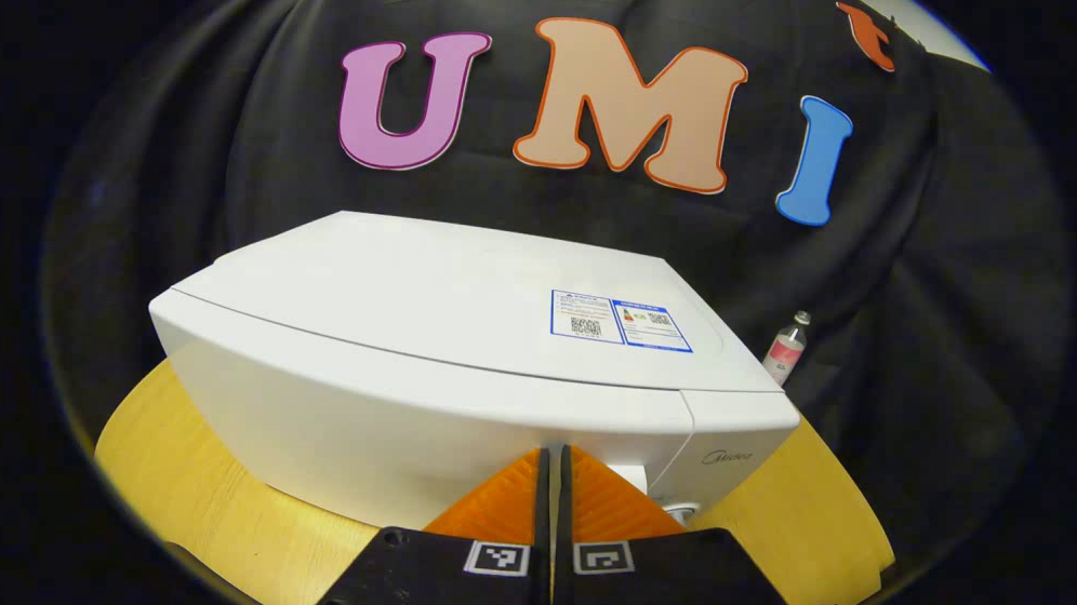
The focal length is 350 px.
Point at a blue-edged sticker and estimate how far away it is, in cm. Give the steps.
Position in the image: (627, 320)
Edge pixels: (550, 311), (681, 332)
Size in the image = √((681 - 550)² + (332 - 311)²) = 133 px
True size ≈ 8.0 cm
Depth = focal length × true size / size in the image = 350 × 8.0 / 133 = 21.1 cm
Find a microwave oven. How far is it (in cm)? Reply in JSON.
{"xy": [449, 357], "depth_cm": 13.8}
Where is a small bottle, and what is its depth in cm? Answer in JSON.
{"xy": [787, 346], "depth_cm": 45.6}
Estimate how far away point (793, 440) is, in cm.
39.6
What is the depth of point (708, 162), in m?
0.474
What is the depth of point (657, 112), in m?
0.442
